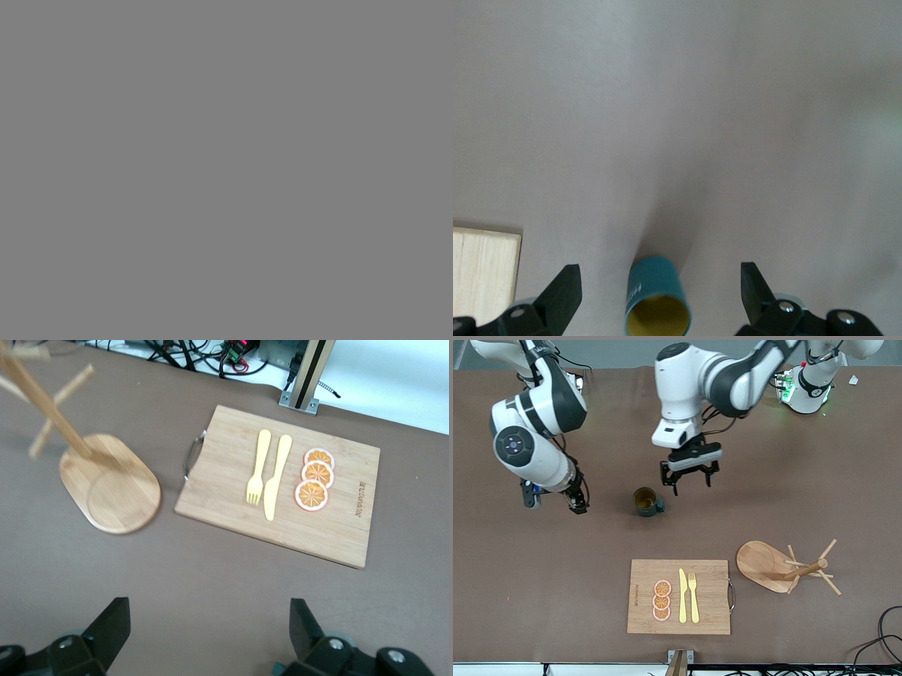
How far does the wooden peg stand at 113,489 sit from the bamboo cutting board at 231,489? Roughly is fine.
Just about 21 centimetres.
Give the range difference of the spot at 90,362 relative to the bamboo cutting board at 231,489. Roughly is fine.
12 centimetres, approximately.
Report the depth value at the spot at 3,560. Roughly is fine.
Depth: 45 centimetres.
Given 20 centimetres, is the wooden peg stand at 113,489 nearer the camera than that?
No
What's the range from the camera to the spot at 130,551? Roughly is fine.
Estimated at 46 centimetres.
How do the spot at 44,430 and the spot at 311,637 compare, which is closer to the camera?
The spot at 311,637 is closer.
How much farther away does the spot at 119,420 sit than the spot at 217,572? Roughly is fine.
Roughly 10 centimetres farther from the camera.
